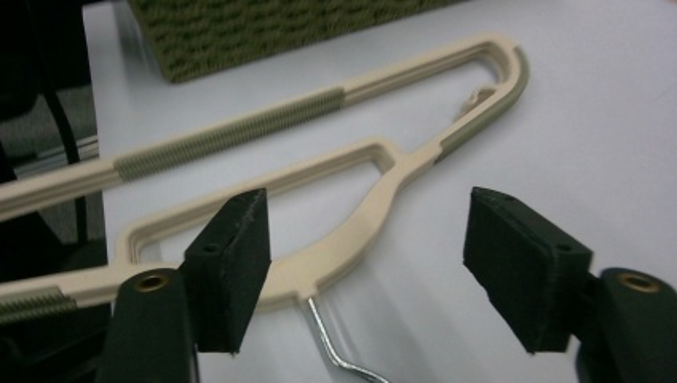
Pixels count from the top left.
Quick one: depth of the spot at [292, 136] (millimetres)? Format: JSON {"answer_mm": 231}
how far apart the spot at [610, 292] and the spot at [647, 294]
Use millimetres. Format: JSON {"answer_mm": 6}
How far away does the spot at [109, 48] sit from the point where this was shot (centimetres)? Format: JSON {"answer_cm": 31.4}
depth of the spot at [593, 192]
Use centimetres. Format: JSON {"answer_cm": 19.2}
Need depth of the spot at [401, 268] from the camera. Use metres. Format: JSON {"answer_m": 0.169}
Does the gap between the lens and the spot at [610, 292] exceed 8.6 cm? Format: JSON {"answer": false}
